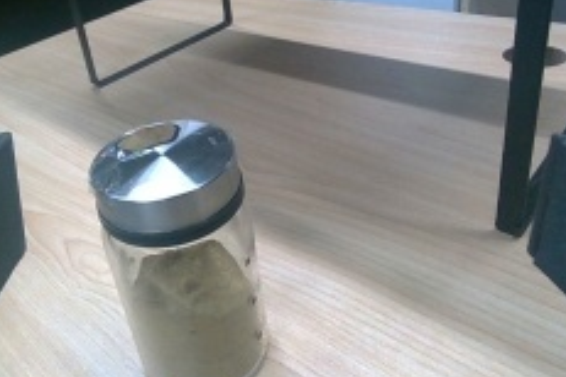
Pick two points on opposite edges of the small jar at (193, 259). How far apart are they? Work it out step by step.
True span: about 6.4 cm
Opposite edges: (114, 275), (253, 248)
Apparent span = sqrt((253 - 114)^2 + (275 - 248)^2) = 142 px
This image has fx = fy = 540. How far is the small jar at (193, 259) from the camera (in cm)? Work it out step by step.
Depth = focal length * true span / apparent span = 540 * 6.4 / 142 = 24.3 cm
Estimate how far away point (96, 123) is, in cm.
58.2
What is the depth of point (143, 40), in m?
0.82
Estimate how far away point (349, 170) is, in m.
0.44
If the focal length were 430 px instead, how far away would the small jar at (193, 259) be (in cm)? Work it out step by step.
Depth = focal length * true span / apparent span = 430 * 6.4 / 142 = 19.4 cm
